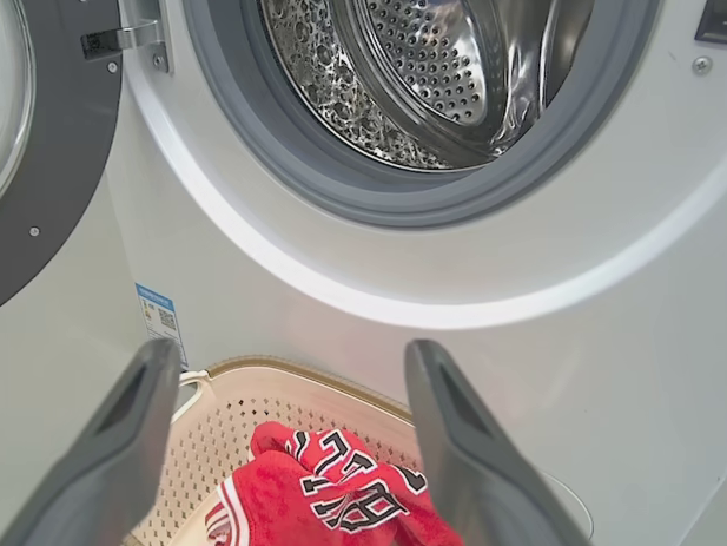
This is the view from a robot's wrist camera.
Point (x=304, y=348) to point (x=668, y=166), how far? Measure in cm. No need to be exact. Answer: 31 centimeters
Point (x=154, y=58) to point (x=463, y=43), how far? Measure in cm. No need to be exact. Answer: 38 centimeters
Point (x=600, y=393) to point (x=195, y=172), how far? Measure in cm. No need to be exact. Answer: 36 centimeters
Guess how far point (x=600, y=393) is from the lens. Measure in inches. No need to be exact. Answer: 16 inches
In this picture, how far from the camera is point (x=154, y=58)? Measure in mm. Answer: 464 millimeters
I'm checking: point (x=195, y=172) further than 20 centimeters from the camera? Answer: Yes
